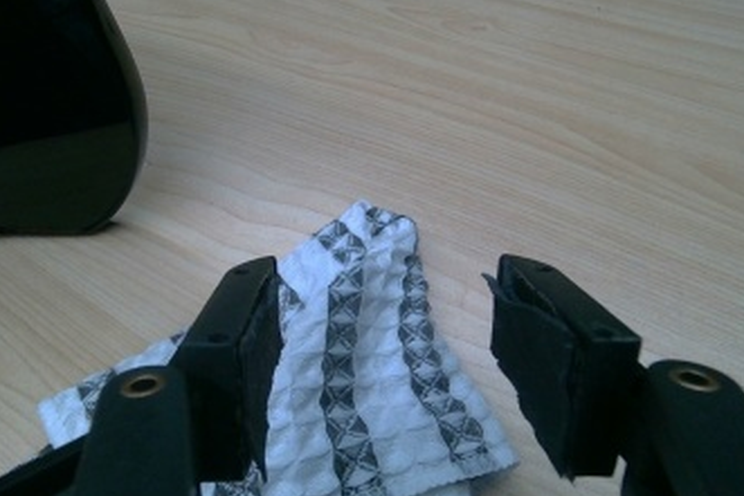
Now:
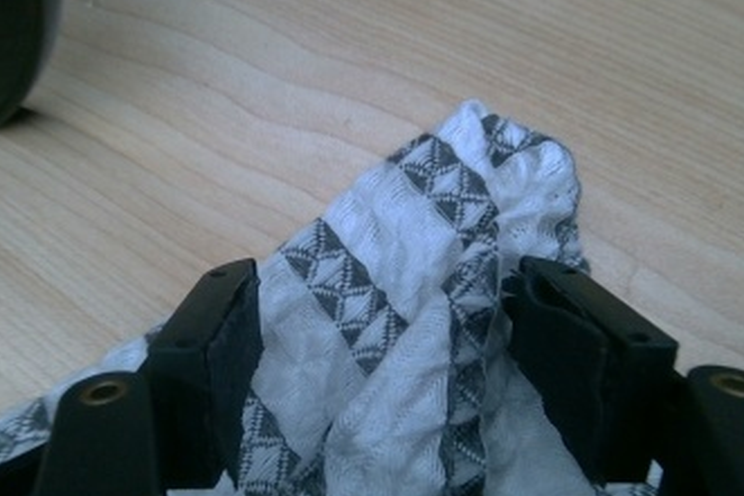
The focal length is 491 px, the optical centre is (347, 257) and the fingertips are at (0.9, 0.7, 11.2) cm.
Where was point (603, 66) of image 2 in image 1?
[451, 178]
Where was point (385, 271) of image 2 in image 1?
[306, 293]
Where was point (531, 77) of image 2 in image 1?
[407, 187]
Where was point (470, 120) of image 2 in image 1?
[358, 210]
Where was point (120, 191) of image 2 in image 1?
[158, 265]
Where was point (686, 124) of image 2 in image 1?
[500, 207]
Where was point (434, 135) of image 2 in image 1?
[338, 220]
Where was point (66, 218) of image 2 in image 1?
[126, 283]
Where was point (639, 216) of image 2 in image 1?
[469, 261]
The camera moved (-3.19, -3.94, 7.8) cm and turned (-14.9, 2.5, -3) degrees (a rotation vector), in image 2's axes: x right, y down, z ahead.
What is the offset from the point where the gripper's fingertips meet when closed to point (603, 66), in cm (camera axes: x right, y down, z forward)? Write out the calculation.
Same point in image 1: (451, 178)
Lens distortion: small
Corrected for the turn = (451, 178) rotated by (14.9, -2.5, 3) degrees = (444, 45)
Parallax in x = 444 - 603 = -159 px
Pixels from centre = 444 - 347 = 97 px
Depth = (focal length · move right - pixels from centre · move ahead) / parallax = (491 · (-3.19) - 97 · 7.8) / (-159) = (-1566.29 - 756.6) / (-159) = -2322.89 / (-159) = 14.6 cm
Right of the camera ≈ 7.7 cm
Down from the camera ≈ -5.8 cm
From the fingertips = (right, down, depth) - fingertips = (7.7, -5.8, 14.6) - (0.9, 0.7, 11.2) = (6.8, -6.5, 3.4) cm
Would closing now pinch that exact spot? no
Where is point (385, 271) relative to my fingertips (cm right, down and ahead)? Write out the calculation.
Same point in image 1: (306, 293)
Lens distortion: small
Corrected for the turn = (306, 293) rotated by (14.9, -2.5, 3) degrees = (285, 161)
Parallax in y = 161 - 271 = -110 px
Pixels from centre = 161 - 257 = -96 px
Depth = (focal length · move down - pixels from centre · move ahead) / parallax = (491 · (-3.94) - (-96) · 7.8) / (-110) = (-1934.54 - (-748.8)) / (-110) = -1185.74 / (-110) = 10.8 cm
Right of the camera = (x - centre x) · depth / focal length = (385 - 347) · 10.8 / 491 = 0.8 cm
Down from the camera = (y - centre y) · depth / focal length = (271 - 257) · 10.8 / 491 = 0.3 cm
From the fingertips = (right, down, depth) - fingertips = (0.8, 0.3, 10.8) - (0.9, 0.7, 11.2) = (-0.1, -0.4, -0.4) cm
Would closing now pinch that exact spot? yes
